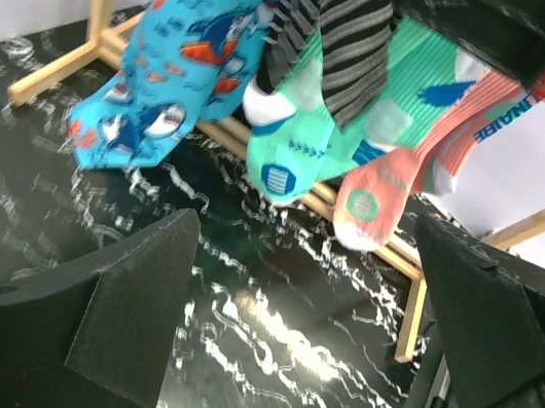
<question>Could the gripper sweep through the whole right half of the photo and hit the salmon-pink sock at (373,193)? Answer in JSON.</question>
<answer>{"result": "yes"}</answer>
<question>If the blue shark-print sock at (192,56) is to end up where the salmon-pink sock at (373,193) is now, must it go right or left in the camera view? Answer in JSON.</question>
<answer>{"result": "right"}</answer>
<question>If a waterline drawn on the image rose steadily from its bottom edge, which of the salmon-pink sock at (373,193) or the blue shark-print sock at (192,56) would it reach first? Answer in JSON.</question>
<answer>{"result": "the salmon-pink sock"}</answer>
<question>Would the salmon-pink sock at (373,193) have a bigger row number than the blue shark-print sock at (192,56) in an image array where row 0 is the top? Answer in JSON.</question>
<answer>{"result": "yes"}</answer>
